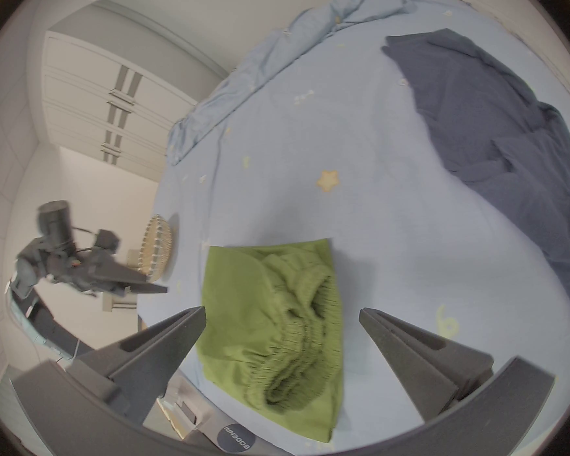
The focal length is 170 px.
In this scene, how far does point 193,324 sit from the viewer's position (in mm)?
76

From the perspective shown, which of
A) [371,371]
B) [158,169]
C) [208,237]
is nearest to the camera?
[371,371]

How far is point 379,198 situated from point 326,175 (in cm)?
8.7

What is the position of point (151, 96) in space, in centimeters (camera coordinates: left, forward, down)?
(97.9, 83.2, -97.6)

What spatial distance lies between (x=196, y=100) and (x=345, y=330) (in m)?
1.499

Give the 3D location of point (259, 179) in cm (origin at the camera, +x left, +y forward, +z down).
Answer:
(5.1, 33.4, -9.9)

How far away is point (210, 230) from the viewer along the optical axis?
0.403 m

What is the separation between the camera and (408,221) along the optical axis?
0.537 ft

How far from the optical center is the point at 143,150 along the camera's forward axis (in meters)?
1.362

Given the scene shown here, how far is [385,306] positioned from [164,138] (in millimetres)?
1925

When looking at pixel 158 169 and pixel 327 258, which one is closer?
pixel 327 258

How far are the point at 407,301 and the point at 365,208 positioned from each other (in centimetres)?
11.7

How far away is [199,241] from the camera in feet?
1.390

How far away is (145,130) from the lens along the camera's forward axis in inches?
44.01

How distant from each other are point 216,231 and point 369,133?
0.364 metres

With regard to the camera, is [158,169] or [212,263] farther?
[158,169]

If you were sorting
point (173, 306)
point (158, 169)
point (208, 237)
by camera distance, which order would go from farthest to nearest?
point (158, 169) → point (173, 306) → point (208, 237)

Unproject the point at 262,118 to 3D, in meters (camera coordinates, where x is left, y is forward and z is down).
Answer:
(0.058, 0.398, -0.290)

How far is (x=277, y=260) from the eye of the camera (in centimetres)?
20.4

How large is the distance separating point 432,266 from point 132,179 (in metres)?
2.997

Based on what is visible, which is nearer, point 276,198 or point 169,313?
point 276,198

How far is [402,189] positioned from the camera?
175 millimetres

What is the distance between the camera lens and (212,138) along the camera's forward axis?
580 mm
